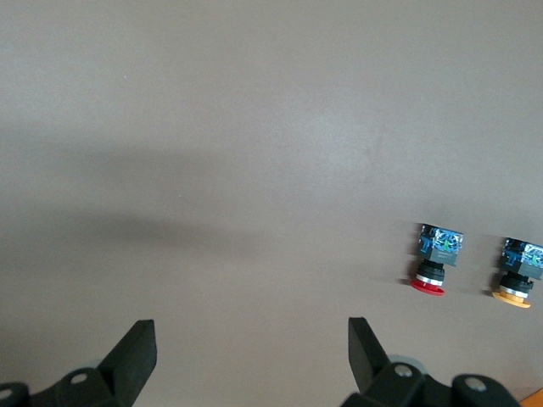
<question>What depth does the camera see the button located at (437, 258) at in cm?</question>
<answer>37.0</answer>
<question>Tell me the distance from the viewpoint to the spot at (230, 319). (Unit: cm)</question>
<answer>37.8</answer>
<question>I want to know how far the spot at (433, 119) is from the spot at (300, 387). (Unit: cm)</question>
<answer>35.6</answer>
